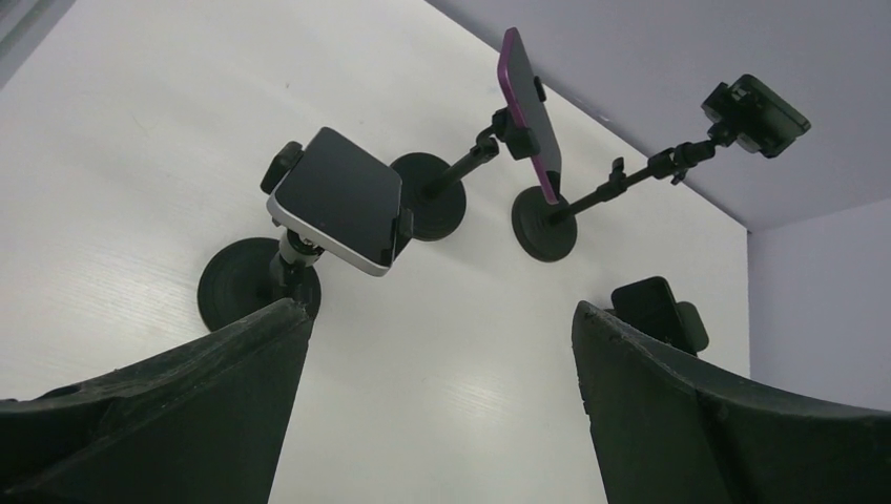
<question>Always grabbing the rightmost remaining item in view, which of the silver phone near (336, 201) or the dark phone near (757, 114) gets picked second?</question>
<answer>the silver phone</answer>
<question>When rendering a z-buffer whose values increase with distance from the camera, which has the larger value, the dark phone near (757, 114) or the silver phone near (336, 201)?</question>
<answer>the dark phone</answer>
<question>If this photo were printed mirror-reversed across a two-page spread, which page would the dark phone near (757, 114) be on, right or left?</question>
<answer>left</answer>
